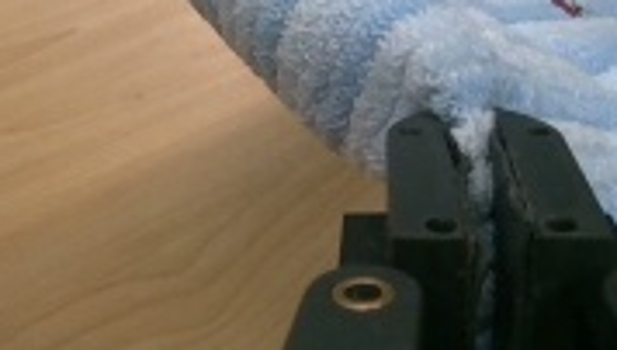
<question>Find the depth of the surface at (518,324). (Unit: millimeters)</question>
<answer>Roughly 83 millimeters.</answer>
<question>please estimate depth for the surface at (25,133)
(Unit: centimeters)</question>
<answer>The surface at (25,133) sits about 33.9 centimeters away.</answer>
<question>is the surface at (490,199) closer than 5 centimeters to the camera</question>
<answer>No</answer>
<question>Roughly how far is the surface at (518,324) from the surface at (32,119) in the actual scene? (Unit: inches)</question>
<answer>About 11.9 inches apart.</answer>
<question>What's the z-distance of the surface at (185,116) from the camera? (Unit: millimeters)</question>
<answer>348 millimeters.</answer>
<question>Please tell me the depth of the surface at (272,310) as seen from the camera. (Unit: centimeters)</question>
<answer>That's 27.9 centimeters.</answer>
